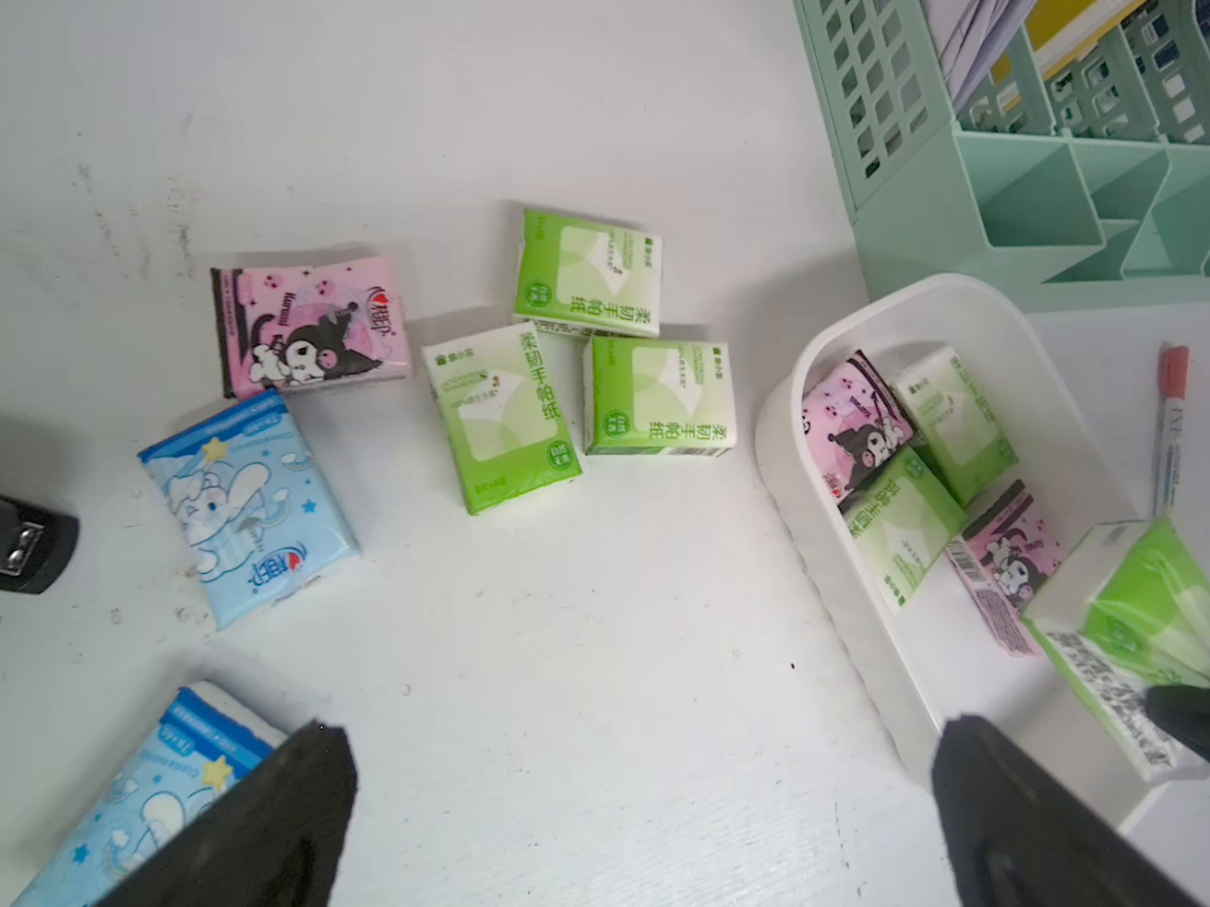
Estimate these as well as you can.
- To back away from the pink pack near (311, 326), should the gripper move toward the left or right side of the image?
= right
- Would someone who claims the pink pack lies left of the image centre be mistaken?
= no
